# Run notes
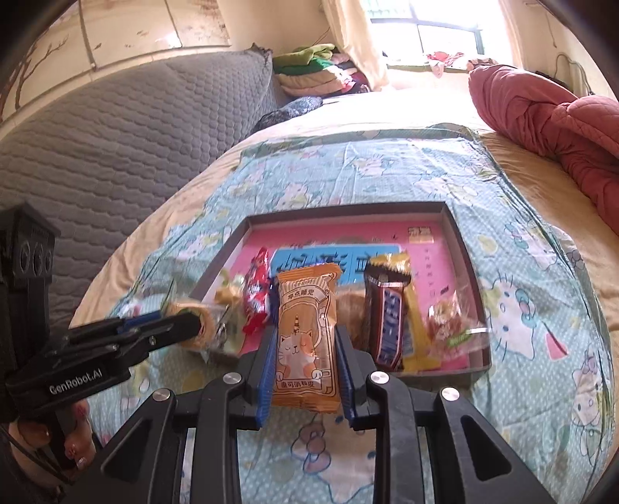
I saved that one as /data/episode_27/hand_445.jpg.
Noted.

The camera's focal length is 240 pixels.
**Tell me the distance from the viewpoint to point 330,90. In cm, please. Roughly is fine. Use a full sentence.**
From the lens, point 330,90 is about 138 centimetres away.

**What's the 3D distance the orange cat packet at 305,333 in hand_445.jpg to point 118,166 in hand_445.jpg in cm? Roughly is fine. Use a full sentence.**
The estimated distance from point 118,166 in hand_445.jpg to the orange cat packet at 305,333 in hand_445.jpg is 76 centimetres.

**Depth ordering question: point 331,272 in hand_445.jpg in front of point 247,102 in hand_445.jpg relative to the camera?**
yep

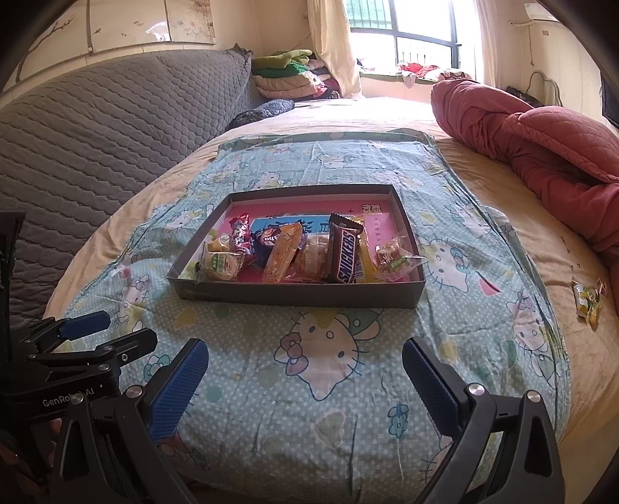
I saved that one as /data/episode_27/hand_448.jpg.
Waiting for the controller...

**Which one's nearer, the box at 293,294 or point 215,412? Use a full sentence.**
In the comparison between the box at 293,294 and point 215,412, the closer to the camera is point 215,412.

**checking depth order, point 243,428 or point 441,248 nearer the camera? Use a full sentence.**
Between point 243,428 and point 441,248, the one that comes first in depth is point 243,428.

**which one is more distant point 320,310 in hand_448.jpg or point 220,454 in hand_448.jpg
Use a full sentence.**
Of point 320,310 in hand_448.jpg and point 220,454 in hand_448.jpg, the one sitting further away is point 320,310 in hand_448.jpg.

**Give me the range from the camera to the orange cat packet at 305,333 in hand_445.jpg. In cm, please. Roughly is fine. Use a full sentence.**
The range from the camera to the orange cat packet at 305,333 in hand_445.jpg is 11 centimetres.

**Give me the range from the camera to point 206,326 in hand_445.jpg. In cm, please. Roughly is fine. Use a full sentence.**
Looking through the camera, point 206,326 in hand_445.jpg is about 16 centimetres away.

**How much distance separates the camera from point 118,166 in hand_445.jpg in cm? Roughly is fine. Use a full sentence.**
The camera is separated from point 118,166 in hand_445.jpg by 49 centimetres.

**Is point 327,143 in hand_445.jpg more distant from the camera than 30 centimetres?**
yep

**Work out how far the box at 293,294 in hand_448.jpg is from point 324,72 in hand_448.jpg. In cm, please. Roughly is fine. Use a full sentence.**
The estimated distance from point 324,72 in hand_448.jpg to the box at 293,294 in hand_448.jpg is 250 centimetres.

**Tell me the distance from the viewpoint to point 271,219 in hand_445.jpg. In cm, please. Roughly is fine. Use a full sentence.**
The distance from the camera to point 271,219 in hand_445.jpg is 36 centimetres.

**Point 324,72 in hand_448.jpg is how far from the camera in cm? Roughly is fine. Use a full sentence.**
Point 324,72 in hand_448.jpg appears at a camera distance of 174 centimetres.

